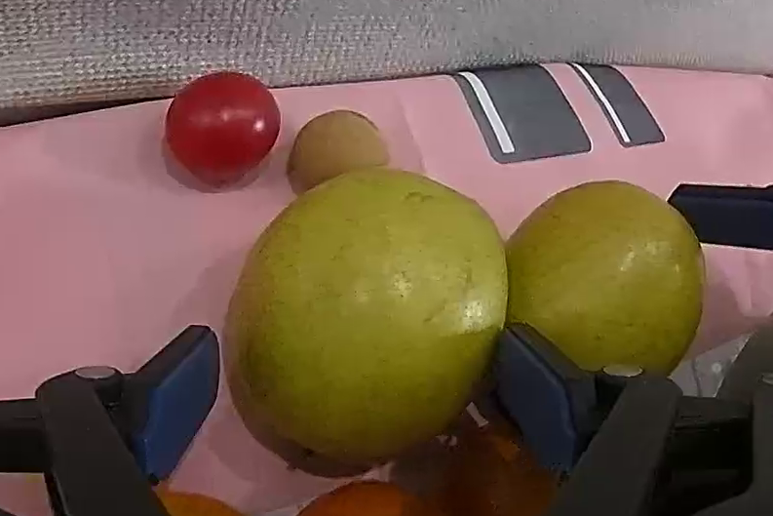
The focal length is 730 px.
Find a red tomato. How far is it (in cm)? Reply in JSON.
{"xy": [220, 125], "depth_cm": 19.8}
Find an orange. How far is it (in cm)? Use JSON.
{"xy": [367, 507], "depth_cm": 15.2}
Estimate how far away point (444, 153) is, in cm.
23.5
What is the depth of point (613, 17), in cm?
27.0
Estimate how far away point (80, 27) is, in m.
0.189
